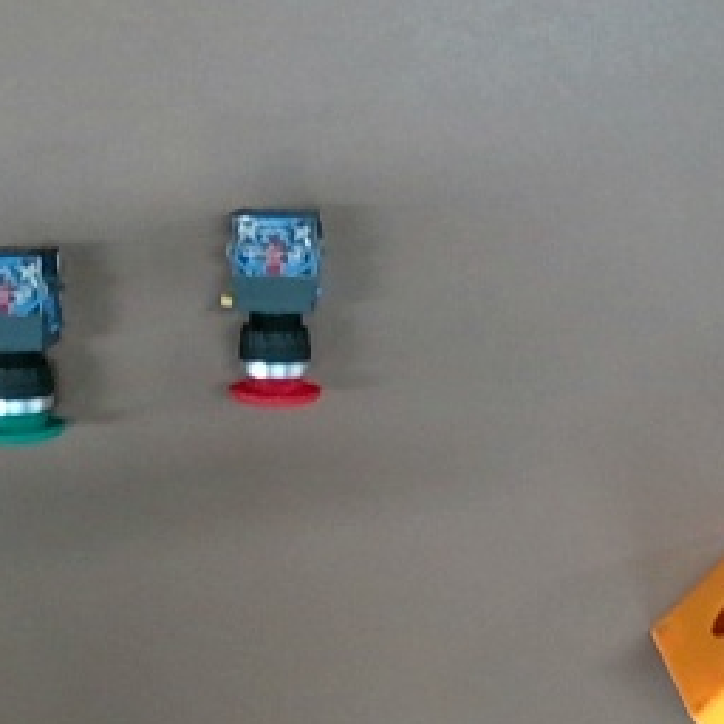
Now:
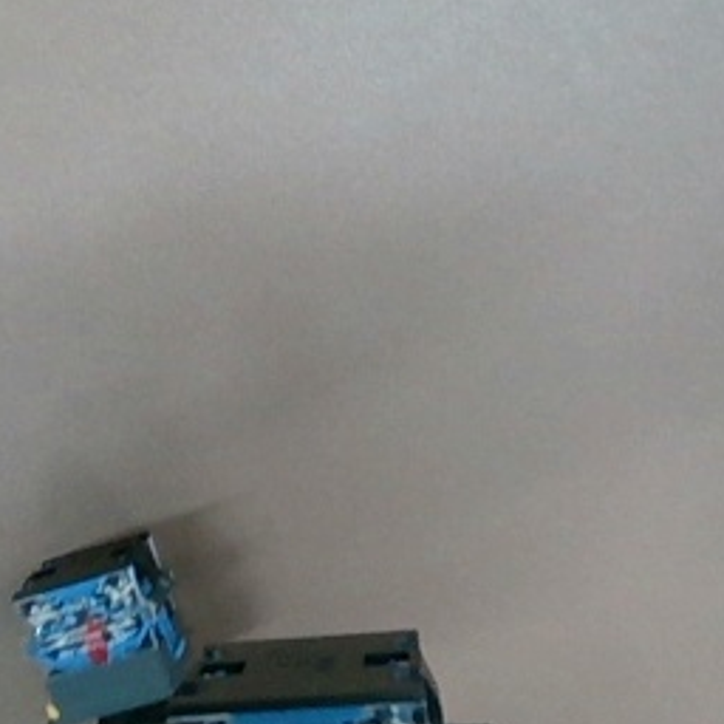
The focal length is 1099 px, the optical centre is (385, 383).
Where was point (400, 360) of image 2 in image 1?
[254, 184]
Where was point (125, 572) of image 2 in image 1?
[36, 261]
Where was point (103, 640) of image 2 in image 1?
[8, 300]
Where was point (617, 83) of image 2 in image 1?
[442, 49]
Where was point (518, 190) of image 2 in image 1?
[361, 98]
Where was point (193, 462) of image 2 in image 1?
[101, 210]
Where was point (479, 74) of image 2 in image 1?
[356, 15]
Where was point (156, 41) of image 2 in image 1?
out of view
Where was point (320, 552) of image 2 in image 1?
[167, 297]
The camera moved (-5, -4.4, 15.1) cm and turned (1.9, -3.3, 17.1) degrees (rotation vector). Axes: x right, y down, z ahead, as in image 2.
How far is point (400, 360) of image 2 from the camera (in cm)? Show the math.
Same point in image 1: (254, 184)
Lens distortion: small
Corrected for the turn = (254, 184) rotated by (-1.9, 3.3, -17.1) degrees = (271, 259)
Disparity in x = 271 - 400 = -129 px
Pixels from centre = 271 - 385 = -114 px
Depth = (focal length × move right - pixels from centre × move ahead) / disparity = (1099 × (-5) - (-114) × 15.1) / (-129) = (-5495 - (-1721.4)) / (-129) = -3773.6 / (-129) = 29.3 cm
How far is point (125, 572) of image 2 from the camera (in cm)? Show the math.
Same point in image 1: (36, 261)
Lens distortion: small
Corrected for the turn = (36, 261) rotated by (-1.9, 3.3, -17.1) degrees = (90, 396)
Disparity in y = 396 - 572 = -176 px
Pixels from centre = 396 - 383 = 13 px
Depth = (focal length × move down - pixels from centre × move ahead) / disparity = (1099 × (-4.4) - 13 × 15.1) / (-176) = (-4835.6 - 196.3) / (-176) = -5031.9 / (-176) = 28.6 cm
